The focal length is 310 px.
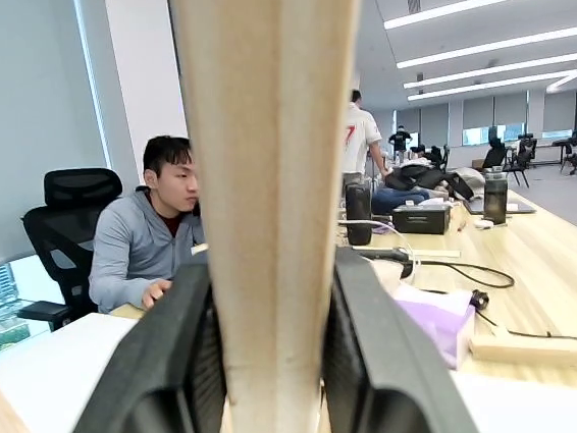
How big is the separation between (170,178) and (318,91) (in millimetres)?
1015

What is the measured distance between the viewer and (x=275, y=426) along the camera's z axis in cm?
7.9

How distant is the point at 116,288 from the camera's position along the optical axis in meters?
0.793

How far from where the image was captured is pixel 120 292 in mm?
774

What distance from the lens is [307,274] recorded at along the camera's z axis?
0.061m

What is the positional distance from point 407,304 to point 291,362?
1.628 ft

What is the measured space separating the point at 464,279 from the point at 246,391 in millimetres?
797

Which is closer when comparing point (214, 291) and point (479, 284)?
point (214, 291)

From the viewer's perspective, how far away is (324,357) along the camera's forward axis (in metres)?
0.070

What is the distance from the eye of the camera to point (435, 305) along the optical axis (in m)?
0.497

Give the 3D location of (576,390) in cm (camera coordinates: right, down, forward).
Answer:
(35.2, 21.3, 37.7)

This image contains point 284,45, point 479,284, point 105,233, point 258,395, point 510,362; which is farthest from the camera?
point 105,233

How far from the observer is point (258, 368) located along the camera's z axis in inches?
2.73

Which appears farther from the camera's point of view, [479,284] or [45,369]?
[479,284]

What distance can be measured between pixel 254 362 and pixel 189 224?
3.653 ft

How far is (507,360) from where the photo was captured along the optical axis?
457 mm

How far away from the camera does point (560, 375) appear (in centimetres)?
41.7

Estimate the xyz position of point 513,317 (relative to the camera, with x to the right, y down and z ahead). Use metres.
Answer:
(0.404, 0.182, 0.568)

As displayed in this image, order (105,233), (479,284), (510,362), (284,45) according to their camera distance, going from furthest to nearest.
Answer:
(105,233) → (479,284) → (510,362) → (284,45)

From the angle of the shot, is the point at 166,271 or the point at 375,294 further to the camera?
the point at 166,271

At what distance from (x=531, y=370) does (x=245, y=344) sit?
53.6 cm

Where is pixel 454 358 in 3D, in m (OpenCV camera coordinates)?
(0.241, 0.207, 0.454)

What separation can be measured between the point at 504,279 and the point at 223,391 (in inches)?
32.79
